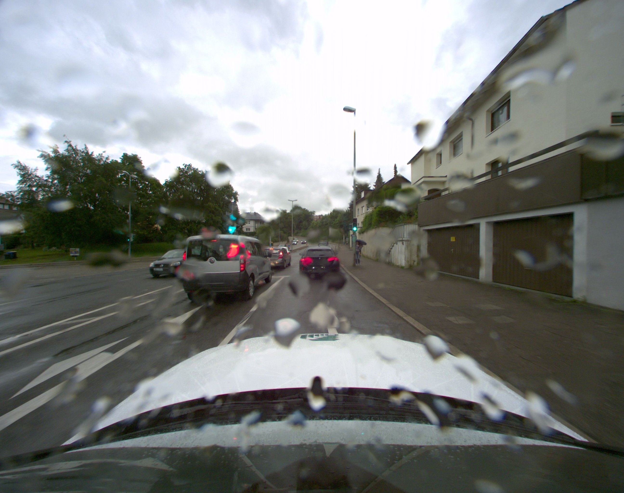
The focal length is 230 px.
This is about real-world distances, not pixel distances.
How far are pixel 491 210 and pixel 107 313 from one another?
11642mm

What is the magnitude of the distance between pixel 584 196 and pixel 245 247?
822 centimetres

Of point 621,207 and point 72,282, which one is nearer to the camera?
point 621,207

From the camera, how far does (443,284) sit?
7.98m

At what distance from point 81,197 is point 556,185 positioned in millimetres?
46687

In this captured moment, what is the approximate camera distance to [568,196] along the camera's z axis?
574cm

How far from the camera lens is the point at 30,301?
699 centimetres

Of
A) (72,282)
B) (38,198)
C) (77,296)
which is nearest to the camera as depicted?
(77,296)

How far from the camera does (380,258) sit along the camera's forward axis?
1833 centimetres

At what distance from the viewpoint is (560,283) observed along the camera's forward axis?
616cm

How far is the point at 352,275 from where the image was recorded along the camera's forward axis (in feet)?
36.0

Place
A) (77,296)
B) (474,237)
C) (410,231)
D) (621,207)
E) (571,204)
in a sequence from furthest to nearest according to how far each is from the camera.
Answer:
(410,231)
(474,237)
(77,296)
(571,204)
(621,207)

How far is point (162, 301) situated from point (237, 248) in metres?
2.61

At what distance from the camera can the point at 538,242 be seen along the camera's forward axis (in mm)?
6807

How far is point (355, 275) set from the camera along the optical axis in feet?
36.6

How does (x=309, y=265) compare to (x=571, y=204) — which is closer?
(x=571, y=204)

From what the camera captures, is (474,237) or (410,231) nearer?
(474,237)

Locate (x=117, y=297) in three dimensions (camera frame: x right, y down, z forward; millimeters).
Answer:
(-6052, 1589, 7109)

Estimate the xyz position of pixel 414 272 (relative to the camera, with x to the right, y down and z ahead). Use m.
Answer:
(4.81, 1.30, 11.45)

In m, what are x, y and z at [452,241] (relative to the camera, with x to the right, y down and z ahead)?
(6.24, -0.17, 10.71)

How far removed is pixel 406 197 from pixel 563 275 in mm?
15064

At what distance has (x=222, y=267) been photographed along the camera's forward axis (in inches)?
241

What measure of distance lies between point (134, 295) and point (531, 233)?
487 inches
